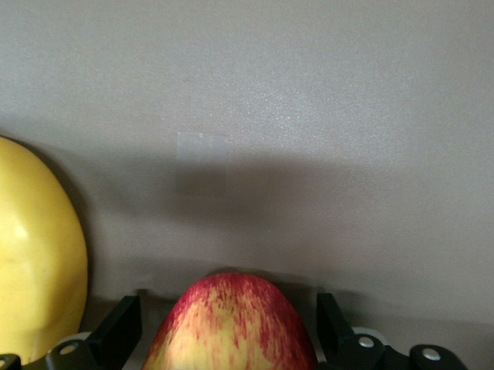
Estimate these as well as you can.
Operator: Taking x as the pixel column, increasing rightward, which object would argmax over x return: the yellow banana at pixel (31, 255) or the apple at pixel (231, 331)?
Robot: the apple
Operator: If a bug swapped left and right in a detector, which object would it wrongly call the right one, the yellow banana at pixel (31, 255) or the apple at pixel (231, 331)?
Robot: the yellow banana
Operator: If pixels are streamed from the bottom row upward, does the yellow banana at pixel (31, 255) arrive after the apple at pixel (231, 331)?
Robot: yes
